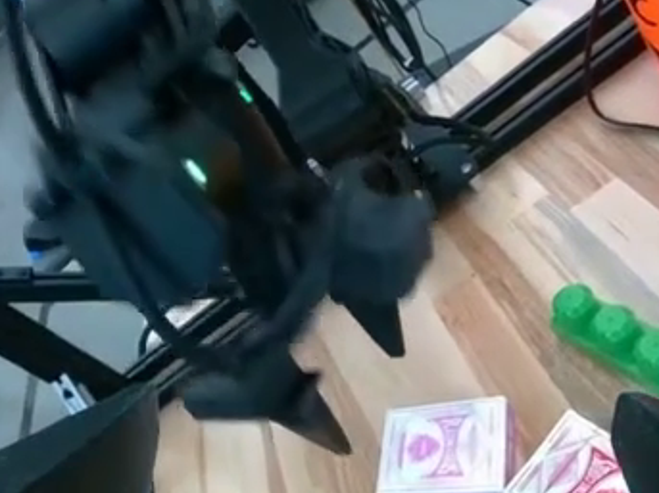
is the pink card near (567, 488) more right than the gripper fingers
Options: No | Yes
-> Yes
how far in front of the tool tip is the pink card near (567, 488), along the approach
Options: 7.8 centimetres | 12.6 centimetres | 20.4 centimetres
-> 20.4 centimetres
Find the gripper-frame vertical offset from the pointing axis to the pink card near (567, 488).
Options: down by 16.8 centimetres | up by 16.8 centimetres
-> down by 16.8 centimetres
